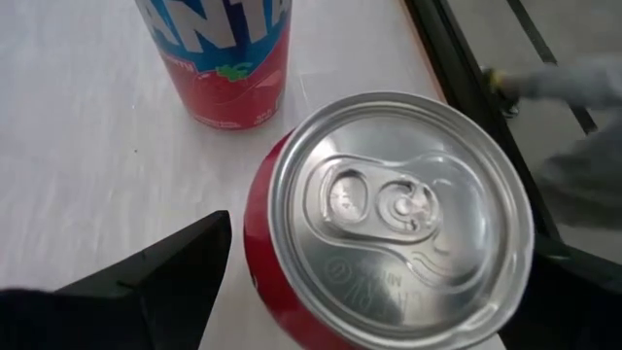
### Distance of the spot at (x=255, y=100) from the lens?
A: 16.8 cm B: 10.1 cm
A

### Which is nearest the camera out of the spot at (x=606, y=268) and the spot at (x=267, y=113)?
A: the spot at (x=267, y=113) B: the spot at (x=606, y=268)
B

### I'd like the distance from the camera to the spot at (x=361, y=18).
A: 24.7 cm B: 11.6 cm C: 16.9 cm D: 36.0 cm
A

### What is the depth value of the spot at (x=510, y=329)?
A: 3.8 cm B: 0.8 cm C: 8.0 cm D: 1.8 cm
C

### What's the depth of the spot at (x=556, y=250) in this frame?
A: 7.3 cm B: 11.5 cm
A

### Can you tell how far the spot at (x=408, y=162) is from the camera?
A: 6.9 cm B: 27.8 cm C: 11.0 cm D: 17.5 cm
A

### What is the Euclidean distance between the spot at (x=510, y=329) and the spot at (x=267, y=113)?
A: 10.7 cm B: 7.6 cm C: 21.3 cm D: 15.1 cm
D

